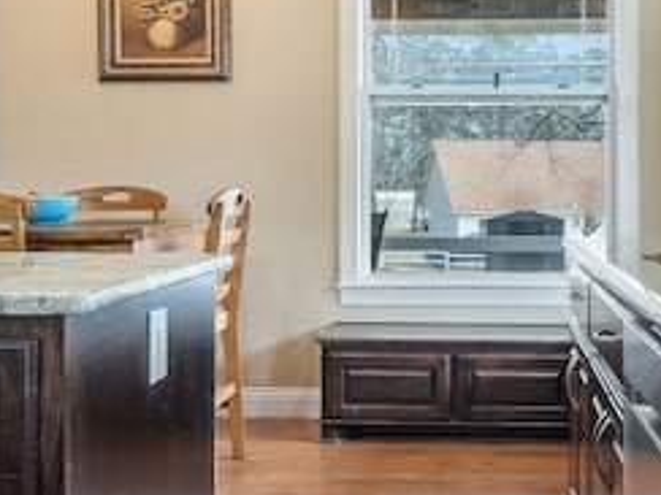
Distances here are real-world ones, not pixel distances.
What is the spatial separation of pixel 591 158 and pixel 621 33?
58 centimetres

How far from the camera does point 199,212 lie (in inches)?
180

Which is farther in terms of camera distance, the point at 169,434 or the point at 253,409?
the point at 253,409

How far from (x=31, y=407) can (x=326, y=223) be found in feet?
10.0

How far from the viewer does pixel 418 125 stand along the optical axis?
4.44 m

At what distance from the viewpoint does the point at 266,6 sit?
4431 mm

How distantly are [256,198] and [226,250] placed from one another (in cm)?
65

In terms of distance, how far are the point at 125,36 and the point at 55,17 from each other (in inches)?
13.6

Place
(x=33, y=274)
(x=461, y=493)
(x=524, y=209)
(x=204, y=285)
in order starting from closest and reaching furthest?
(x=33, y=274) → (x=204, y=285) → (x=461, y=493) → (x=524, y=209)

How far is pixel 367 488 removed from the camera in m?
3.42

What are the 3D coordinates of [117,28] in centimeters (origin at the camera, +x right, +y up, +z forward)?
(-95, 100, 452)

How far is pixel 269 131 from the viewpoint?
4.47 metres

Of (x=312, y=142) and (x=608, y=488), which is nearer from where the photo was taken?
(x=608, y=488)

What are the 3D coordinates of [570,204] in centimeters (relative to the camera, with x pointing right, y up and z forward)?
(111, 20, 438)

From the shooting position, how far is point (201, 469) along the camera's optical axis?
7.00 ft

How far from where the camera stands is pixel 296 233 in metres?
4.49

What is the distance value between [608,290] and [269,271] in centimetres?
276

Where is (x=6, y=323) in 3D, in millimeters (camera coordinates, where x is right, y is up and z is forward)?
(-455, -105, 1467)

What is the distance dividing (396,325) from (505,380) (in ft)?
1.97

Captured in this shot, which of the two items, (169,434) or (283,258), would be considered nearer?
(169,434)

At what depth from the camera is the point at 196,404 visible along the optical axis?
82.5 inches

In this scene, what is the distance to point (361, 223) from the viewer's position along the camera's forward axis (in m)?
4.45

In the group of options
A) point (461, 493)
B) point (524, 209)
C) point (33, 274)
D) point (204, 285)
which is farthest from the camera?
point (524, 209)
